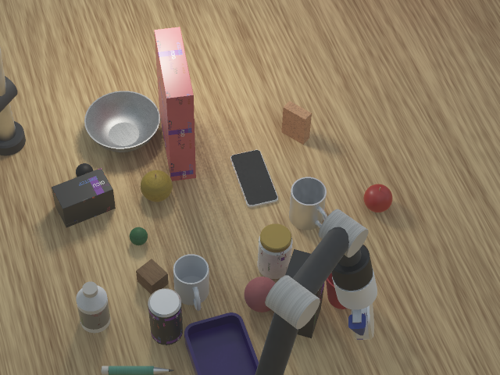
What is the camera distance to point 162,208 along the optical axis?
8.237 feet

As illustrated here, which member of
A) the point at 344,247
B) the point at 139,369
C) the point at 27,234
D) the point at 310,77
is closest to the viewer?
the point at 344,247

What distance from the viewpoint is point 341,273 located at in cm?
199.4

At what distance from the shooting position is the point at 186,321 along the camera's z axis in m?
2.341

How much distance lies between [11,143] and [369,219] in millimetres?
828

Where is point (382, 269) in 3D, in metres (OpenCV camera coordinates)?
(0.285, 0.177, 2.427)

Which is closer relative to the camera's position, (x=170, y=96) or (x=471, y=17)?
(x=170, y=96)

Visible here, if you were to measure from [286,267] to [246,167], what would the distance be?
0.982 feet

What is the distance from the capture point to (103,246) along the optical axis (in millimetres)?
2447

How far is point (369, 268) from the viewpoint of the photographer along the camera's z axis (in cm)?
201.1

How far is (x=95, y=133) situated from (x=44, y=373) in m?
0.608

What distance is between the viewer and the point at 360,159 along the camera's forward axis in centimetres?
260.4

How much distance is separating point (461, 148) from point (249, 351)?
2.422 feet

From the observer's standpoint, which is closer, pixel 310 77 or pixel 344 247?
pixel 344 247

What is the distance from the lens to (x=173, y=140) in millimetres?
2438

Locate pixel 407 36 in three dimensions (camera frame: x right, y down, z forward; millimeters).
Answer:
(397, -381, 2842)

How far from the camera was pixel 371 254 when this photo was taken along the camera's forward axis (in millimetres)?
2450

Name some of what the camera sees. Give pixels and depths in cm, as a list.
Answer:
- marker (132, 370): 225.3 cm
- bottle (93, 308): 224.8 cm
